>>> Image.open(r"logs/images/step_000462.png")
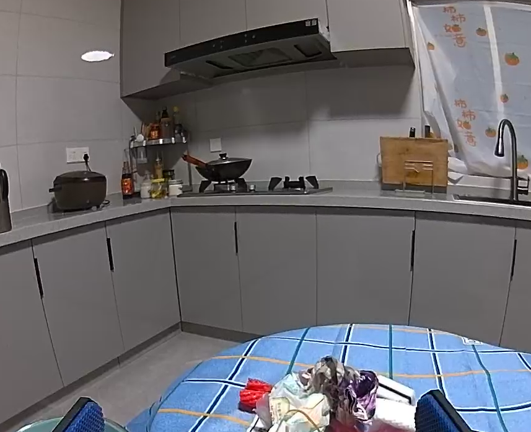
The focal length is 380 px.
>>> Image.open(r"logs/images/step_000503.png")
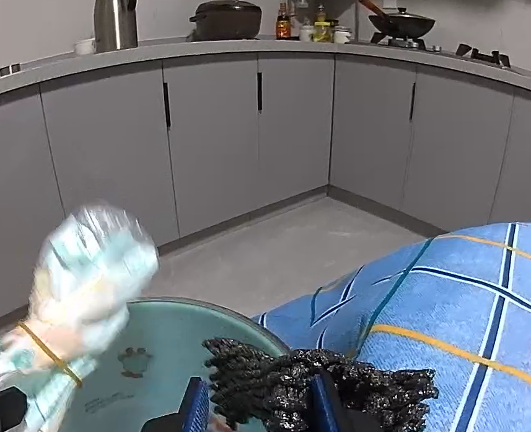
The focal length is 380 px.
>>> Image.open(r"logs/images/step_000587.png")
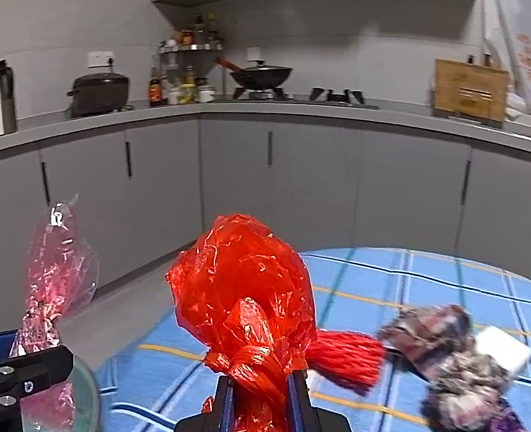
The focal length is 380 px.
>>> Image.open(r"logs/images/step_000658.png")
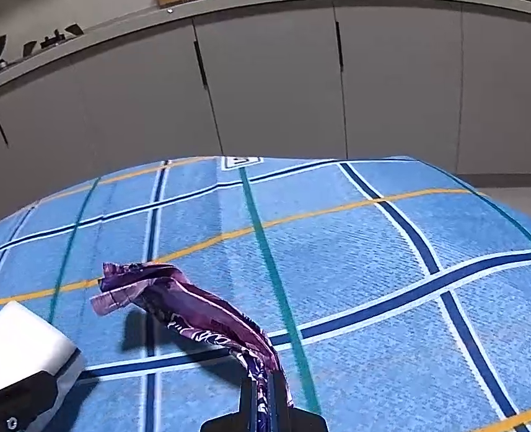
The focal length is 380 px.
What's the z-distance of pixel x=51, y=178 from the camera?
1.36 m
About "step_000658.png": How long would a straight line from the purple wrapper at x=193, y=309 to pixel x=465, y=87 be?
1.32 m
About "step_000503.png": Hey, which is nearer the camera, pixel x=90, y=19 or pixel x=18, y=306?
Pixel x=18, y=306
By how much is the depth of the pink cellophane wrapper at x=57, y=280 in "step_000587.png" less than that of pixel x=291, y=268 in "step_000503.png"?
1.19 m
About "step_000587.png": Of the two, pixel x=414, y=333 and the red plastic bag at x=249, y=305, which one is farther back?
Pixel x=414, y=333
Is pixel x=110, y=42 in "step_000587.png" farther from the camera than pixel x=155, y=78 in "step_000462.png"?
No
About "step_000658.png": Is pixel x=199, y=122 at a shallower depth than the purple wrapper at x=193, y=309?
No
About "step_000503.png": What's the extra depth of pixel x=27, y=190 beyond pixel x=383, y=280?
0.65 m
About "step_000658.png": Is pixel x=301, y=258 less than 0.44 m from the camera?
Yes
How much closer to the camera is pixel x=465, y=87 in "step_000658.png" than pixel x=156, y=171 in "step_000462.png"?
1.36 m
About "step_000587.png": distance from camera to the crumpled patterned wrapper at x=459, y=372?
0.26 m
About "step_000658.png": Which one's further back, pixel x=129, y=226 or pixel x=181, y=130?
Pixel x=181, y=130
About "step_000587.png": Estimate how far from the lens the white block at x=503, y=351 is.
0.29 m
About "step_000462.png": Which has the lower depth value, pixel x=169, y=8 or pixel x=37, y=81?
Pixel x=37, y=81
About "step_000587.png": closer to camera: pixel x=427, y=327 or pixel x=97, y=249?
Pixel x=427, y=327
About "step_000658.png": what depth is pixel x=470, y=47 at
1.06 m
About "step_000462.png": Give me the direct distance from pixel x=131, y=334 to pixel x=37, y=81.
1.50 m
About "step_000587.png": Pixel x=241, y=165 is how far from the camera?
1.78 m
